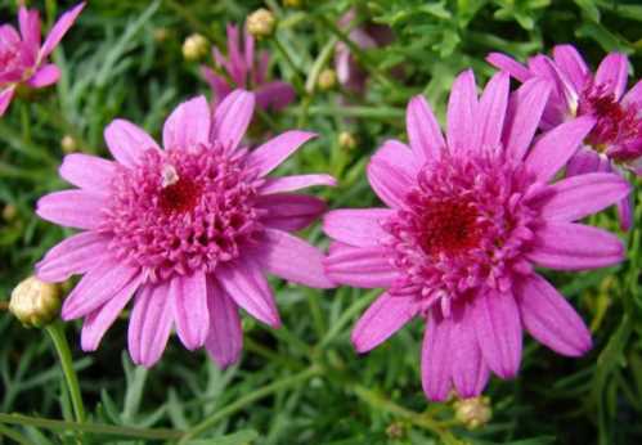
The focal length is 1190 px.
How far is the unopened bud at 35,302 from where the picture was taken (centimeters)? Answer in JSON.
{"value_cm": 19.7}
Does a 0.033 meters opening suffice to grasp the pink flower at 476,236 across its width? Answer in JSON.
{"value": false}
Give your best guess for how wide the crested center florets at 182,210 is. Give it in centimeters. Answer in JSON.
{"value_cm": 2.7}
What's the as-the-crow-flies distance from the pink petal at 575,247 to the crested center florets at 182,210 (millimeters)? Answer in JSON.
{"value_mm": 66}
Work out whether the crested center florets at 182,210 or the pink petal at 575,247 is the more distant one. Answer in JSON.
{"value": "crested center florets"}
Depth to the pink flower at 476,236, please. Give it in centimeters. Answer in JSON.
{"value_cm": 18.3}
